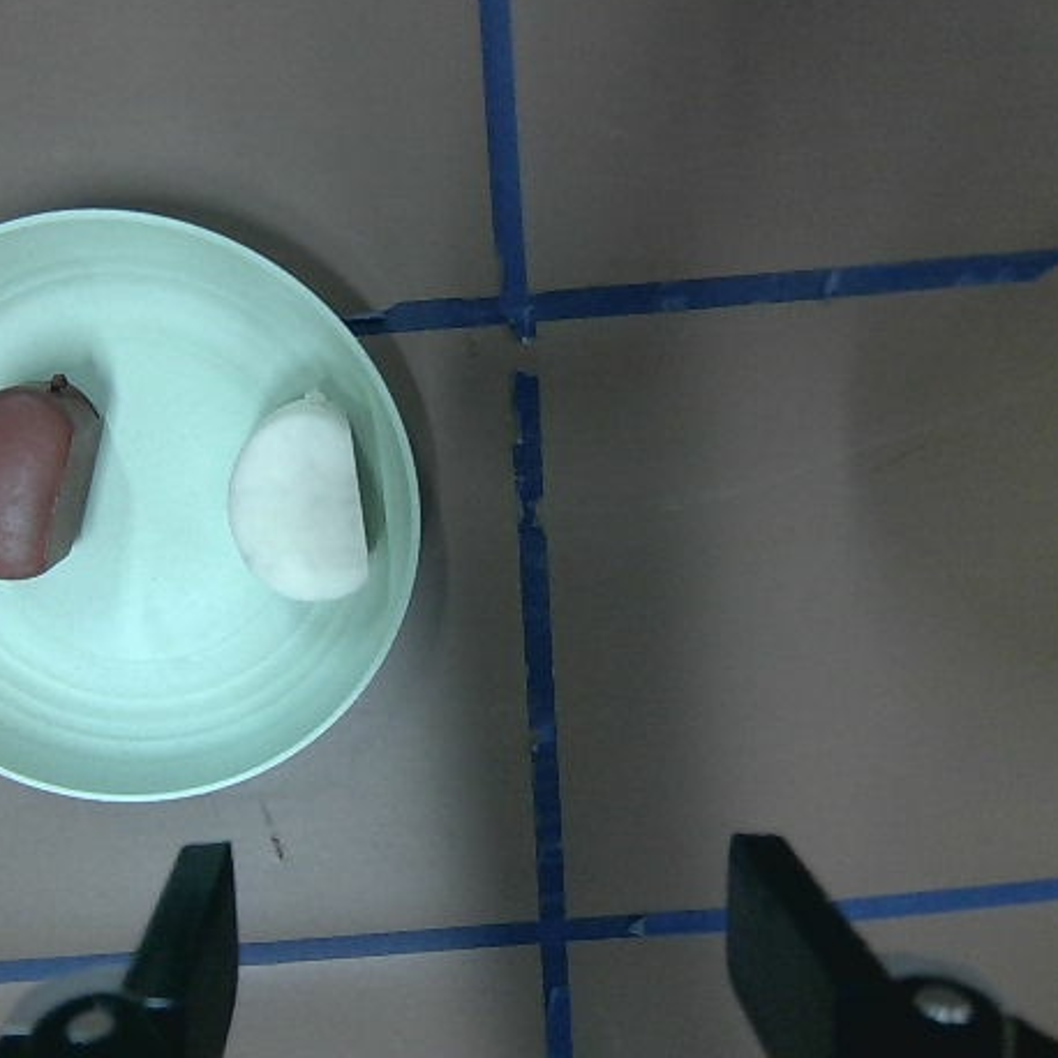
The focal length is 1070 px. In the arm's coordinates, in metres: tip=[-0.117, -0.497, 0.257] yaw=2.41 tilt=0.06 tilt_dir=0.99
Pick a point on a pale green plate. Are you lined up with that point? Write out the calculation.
Pale green plate: at (139, 671)
Where the gripper would land: (427, 560)
Offset right in the image ≈ -0.104 m
Offset up in the image ≈ -0.037 m
Image right, in the arm's axes = (cos(yaw), sin(yaw)) = (cos(2.41), sin(2.41)) = (-0.744, 0.668)
Image up, in the arm's axes = (-sin(yaw), cos(yaw)) = (-0.668, -0.744)
Move = offset right × image right + offset up × image up = -0.104 × (-0.744, 0.668) + (-0.037) × (-0.668, -0.744) = (0.102, -0.042) m
New position = tip + move = (-0.117, -0.497) + (0.102, -0.042) = (-0.015, -0.539) m
Length of the move = √(0.102² + (-0.042)²) = 0.110 m
Lined up (within 0.02 m)? 0.110 ≥ 0.02, so no
